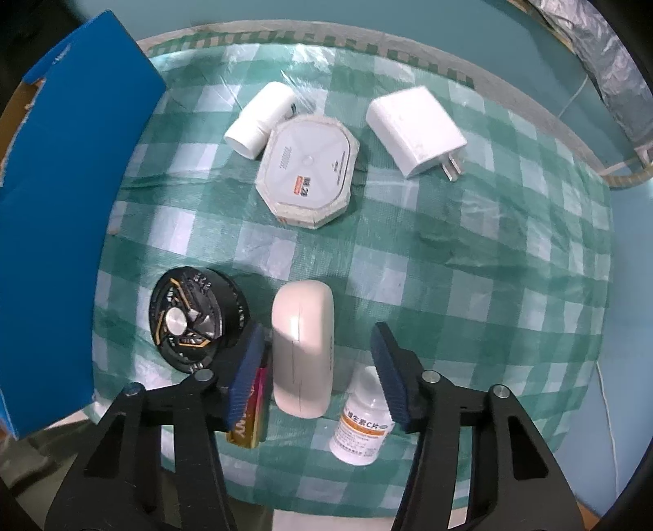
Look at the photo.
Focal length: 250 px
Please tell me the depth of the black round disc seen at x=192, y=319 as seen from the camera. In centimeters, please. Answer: 11.3
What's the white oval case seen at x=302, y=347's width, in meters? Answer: 0.029
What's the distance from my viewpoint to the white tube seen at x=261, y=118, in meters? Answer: 0.131
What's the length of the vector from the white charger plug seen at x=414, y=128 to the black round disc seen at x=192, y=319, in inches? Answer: 6.4
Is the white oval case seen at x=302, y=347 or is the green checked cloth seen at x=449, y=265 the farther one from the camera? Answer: green checked cloth
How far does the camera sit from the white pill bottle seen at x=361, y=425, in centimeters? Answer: 11.3
